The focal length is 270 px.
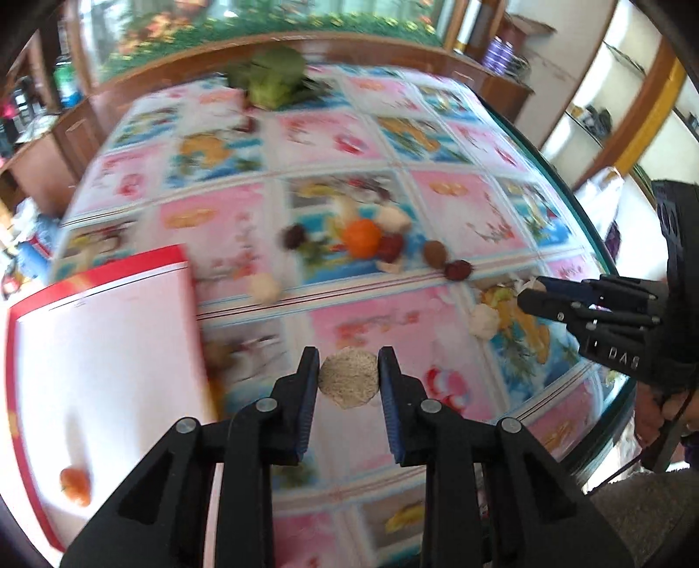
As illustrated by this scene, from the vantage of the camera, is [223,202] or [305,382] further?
[223,202]

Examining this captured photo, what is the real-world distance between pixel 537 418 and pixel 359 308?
0.20 metres

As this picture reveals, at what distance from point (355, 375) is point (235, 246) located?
16.7 cm

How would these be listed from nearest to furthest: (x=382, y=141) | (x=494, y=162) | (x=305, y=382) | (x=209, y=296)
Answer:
1. (x=305, y=382)
2. (x=209, y=296)
3. (x=382, y=141)
4. (x=494, y=162)

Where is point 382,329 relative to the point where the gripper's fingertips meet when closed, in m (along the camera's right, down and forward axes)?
(0.027, -0.003, 0.074)

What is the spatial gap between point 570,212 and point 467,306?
0.35 meters

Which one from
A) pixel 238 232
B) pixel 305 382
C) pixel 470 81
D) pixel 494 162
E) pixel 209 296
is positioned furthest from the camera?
pixel 470 81

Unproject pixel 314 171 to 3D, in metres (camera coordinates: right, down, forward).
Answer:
(-0.036, -0.129, 0.275)

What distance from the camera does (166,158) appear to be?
26.6cm

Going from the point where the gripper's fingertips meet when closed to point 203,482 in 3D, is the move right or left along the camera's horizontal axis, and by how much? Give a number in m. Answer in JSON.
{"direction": "left", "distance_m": 0.039}

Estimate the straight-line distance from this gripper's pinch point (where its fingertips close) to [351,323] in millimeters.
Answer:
73

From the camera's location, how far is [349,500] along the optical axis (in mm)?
141

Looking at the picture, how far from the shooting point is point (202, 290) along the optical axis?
0.652ft

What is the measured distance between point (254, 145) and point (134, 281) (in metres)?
0.21

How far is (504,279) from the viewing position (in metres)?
0.24

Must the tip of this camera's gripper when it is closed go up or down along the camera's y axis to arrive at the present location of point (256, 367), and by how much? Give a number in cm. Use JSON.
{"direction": "down", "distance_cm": 2.2}

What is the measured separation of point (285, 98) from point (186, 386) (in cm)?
39.7

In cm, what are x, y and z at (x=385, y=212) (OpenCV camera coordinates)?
(3.5, -6.8, 23.1)

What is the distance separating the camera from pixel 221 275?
207mm

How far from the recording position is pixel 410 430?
70mm

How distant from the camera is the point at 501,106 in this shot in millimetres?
1126

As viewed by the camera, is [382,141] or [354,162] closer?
[354,162]

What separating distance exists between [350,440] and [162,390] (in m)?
0.14

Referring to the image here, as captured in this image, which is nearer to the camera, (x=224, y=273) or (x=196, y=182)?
(x=224, y=273)

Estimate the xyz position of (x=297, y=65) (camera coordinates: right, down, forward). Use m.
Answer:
(-0.073, -0.325, 0.288)

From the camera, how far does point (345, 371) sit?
11.4 cm

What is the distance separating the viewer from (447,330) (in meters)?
0.21
